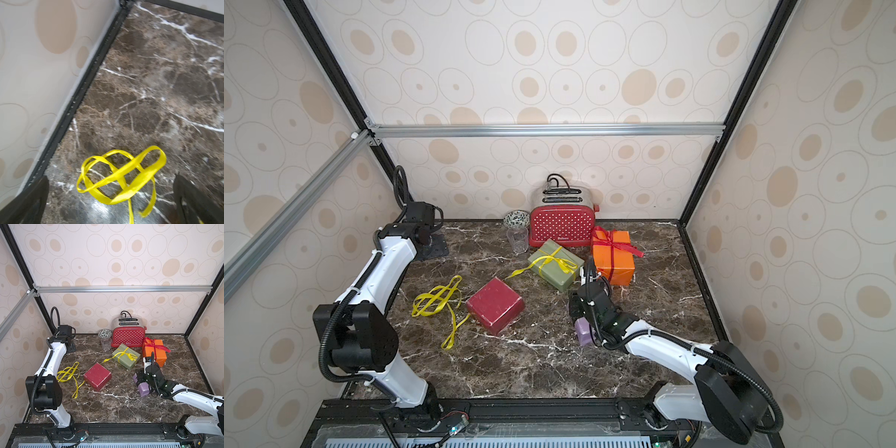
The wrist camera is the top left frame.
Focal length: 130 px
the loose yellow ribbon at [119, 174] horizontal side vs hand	Right
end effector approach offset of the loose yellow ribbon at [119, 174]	11.5 centimeters
